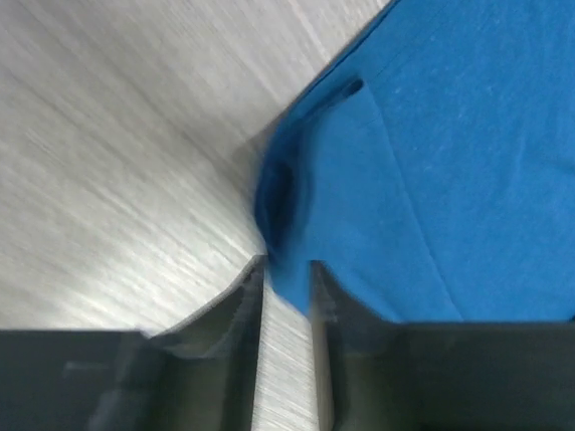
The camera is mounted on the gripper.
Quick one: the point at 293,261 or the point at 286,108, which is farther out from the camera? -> the point at 293,261
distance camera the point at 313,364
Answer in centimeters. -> 6.3 centimetres
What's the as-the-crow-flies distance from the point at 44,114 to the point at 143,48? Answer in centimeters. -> 4.4 centimetres
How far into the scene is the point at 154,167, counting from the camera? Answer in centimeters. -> 17.3 centimetres
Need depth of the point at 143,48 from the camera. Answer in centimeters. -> 15.3 centimetres
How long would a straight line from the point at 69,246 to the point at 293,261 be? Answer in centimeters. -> 11.0 centimetres
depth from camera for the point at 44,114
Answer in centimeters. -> 14.9 centimetres
